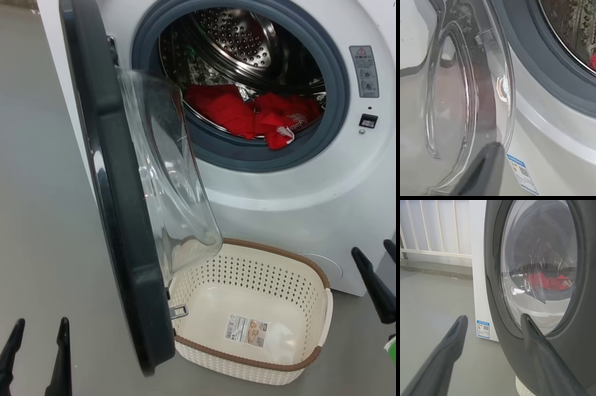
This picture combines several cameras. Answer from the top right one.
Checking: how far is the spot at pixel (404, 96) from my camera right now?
Around 31.4 cm.
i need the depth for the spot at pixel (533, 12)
Around 50.5 cm.
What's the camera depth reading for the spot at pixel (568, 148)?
Around 50.9 cm.
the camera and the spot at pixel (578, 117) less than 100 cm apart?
Yes.
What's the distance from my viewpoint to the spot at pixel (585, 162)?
Around 49.6 cm.
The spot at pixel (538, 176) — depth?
Around 65.7 cm.
